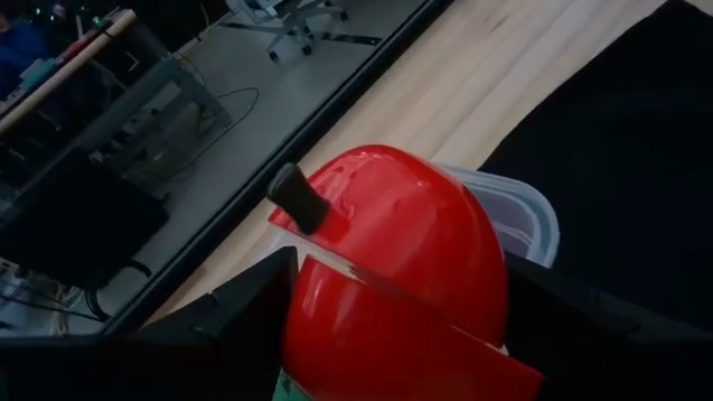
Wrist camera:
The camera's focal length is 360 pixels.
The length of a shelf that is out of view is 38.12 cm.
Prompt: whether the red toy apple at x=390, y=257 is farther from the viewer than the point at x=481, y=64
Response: No.

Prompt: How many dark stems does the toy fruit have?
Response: Just one

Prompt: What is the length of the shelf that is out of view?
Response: 38.12 cm

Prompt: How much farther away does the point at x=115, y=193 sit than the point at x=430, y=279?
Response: 196.3 centimetres.

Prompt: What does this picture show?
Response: A gripper's view of a shiny red toy apple split into two halves, above a light wooden table with a plastic container and a black cloth, with a cluttered room floor beyond.

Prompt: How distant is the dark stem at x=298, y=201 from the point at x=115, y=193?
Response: 237.2 centimetres.

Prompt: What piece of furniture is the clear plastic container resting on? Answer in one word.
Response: Table

